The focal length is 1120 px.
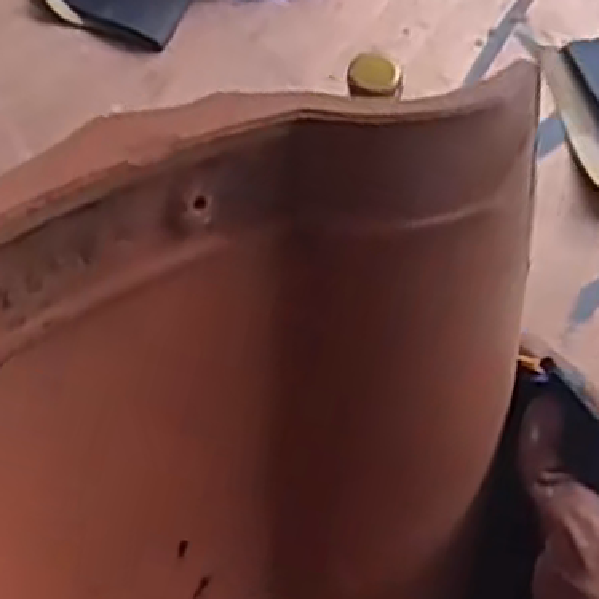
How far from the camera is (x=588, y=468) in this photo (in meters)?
0.40

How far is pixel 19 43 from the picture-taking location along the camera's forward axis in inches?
32.67

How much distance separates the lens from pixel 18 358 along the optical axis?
0.29 meters

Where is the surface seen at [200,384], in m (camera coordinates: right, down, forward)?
(-0.030, 0.026, 0.343)

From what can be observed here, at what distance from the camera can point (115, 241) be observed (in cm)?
30.0

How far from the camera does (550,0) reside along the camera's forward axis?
0.80 meters

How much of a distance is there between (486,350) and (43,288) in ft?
0.50

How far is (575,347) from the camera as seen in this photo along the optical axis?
2.244 ft

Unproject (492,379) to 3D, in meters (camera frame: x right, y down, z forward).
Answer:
(0.067, 0.028, 0.385)

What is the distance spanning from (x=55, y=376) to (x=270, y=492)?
10.8cm

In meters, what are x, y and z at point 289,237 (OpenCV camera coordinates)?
(-0.002, -0.018, 0.326)

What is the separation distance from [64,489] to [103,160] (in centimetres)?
9.7

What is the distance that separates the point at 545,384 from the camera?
0.41 metres

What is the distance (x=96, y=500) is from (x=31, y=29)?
57.4 centimetres

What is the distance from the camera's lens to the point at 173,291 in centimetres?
32.1

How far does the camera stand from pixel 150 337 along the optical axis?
12.72 inches

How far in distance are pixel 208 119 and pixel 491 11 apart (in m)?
0.56
